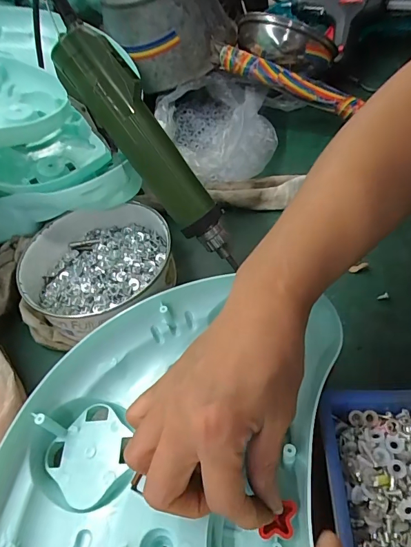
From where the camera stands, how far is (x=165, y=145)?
13.18 inches

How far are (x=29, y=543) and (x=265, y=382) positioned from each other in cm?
17.5

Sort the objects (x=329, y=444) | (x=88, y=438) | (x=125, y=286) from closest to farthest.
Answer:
(x=329, y=444) < (x=88, y=438) < (x=125, y=286)

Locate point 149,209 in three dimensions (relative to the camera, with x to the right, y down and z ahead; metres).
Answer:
(-0.054, -0.061, 0.379)

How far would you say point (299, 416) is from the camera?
25.3 cm

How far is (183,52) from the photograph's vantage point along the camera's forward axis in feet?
1.484

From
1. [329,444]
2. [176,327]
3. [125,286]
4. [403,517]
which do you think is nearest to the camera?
[403,517]

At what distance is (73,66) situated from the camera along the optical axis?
1.004 feet

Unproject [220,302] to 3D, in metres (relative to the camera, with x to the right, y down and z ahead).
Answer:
(0.011, 0.022, 0.304)

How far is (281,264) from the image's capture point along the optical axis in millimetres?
226

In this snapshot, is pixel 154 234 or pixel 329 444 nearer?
pixel 329 444

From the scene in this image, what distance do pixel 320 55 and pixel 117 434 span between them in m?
0.460

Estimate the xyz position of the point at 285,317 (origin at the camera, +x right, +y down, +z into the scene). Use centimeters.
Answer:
(4.3, 2.4, 21.5)

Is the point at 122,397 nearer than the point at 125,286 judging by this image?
Yes

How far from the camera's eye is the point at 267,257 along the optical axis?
9.26 inches

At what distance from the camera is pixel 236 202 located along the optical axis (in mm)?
430

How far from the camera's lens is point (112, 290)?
0.347 metres

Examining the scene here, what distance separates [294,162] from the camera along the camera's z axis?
488 millimetres

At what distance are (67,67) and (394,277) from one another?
0.327m

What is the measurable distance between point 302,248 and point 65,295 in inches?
8.71

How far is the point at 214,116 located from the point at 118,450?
0.430 m

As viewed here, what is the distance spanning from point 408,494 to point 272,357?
10.7cm

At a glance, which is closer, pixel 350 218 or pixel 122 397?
pixel 350 218
